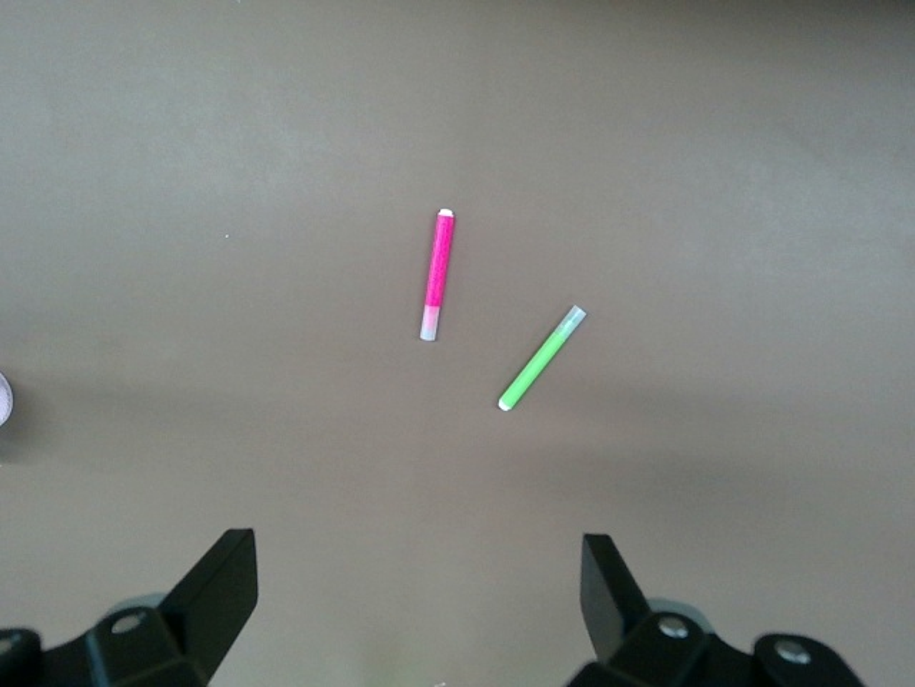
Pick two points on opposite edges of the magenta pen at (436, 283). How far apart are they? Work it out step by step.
Actual size: about 13.4 cm
Opposite edges: (428, 341), (447, 209)
Size in the image = sqrt((447 - 428)^2 + (341 - 209)^2) = 133 px
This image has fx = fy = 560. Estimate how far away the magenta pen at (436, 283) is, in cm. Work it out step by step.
Depth = focal length * actual size / size in the image = 560 * 13.4 / 133 = 56.4 cm
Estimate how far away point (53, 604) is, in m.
0.638
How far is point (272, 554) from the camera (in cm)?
62.5
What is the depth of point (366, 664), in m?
0.652
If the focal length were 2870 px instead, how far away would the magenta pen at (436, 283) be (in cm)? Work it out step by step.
Depth = focal length * actual size / size in the image = 2870 * 13.4 / 133 = 289.2 cm
